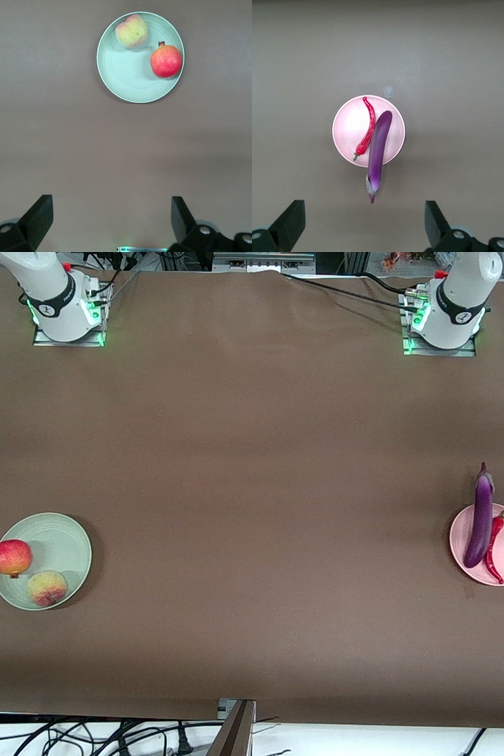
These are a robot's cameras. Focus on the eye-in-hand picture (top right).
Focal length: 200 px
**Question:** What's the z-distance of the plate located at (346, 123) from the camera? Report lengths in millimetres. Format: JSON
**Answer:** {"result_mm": 569}

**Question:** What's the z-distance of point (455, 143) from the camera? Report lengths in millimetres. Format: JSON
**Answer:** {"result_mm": 566}

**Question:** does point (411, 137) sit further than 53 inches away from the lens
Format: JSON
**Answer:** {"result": false}

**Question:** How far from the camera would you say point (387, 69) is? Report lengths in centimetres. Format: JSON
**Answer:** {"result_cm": 55.3}

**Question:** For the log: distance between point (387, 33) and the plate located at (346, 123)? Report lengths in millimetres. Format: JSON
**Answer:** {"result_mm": 265}

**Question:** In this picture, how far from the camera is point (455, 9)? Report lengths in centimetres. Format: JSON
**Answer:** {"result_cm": 52.5}

